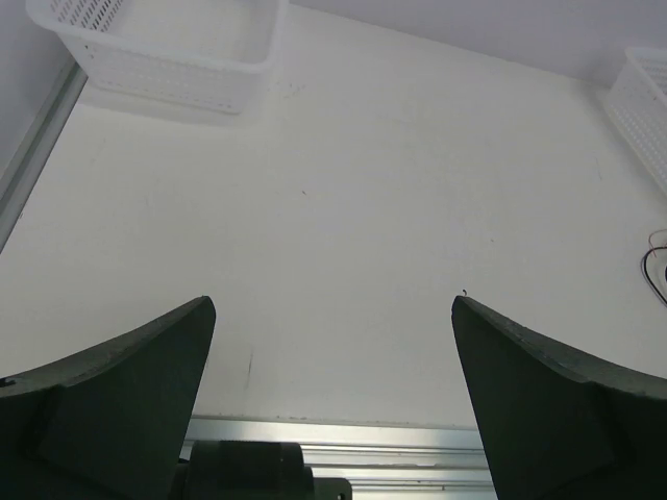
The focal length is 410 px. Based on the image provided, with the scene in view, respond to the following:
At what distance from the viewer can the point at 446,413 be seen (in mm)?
429

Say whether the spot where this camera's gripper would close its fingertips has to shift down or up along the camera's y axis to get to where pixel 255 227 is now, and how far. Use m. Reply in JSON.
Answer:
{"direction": "up", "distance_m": 0.060}

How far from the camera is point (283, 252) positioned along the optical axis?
479 mm

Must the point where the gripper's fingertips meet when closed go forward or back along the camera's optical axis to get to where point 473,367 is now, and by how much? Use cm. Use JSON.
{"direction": "back", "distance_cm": 2.3}

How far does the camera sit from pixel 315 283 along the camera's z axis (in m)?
0.468

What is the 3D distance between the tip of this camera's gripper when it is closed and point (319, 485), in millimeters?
275

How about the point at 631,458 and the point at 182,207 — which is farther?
the point at 182,207

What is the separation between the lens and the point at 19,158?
0.493m

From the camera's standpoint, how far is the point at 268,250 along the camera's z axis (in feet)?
1.559

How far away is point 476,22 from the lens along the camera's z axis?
759 mm

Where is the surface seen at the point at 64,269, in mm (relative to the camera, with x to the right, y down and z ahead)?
(-266, 5, 421)

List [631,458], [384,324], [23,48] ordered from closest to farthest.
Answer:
[631,458], [384,324], [23,48]

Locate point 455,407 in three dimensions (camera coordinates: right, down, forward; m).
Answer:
(0.141, 0.154, 0.434)

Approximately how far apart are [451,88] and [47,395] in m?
0.784

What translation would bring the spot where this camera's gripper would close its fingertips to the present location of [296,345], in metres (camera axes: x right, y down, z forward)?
(-0.028, 0.068, 0.282)

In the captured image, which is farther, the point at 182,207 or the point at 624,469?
the point at 182,207

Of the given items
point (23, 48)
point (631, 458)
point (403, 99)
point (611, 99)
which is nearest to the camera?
point (631, 458)

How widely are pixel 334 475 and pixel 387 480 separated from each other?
0.053 meters

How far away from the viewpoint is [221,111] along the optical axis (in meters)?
0.564

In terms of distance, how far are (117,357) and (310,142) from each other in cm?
52.0

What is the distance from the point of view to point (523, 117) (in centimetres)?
72.7

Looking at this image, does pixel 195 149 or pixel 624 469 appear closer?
pixel 624 469

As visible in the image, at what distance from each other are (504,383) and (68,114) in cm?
60.6

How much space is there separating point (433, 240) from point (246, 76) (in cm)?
30.6

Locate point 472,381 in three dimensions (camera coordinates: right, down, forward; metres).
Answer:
(0.047, 0.037, 0.128)

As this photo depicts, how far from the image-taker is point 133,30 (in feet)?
1.993

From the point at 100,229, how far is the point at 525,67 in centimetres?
85.0
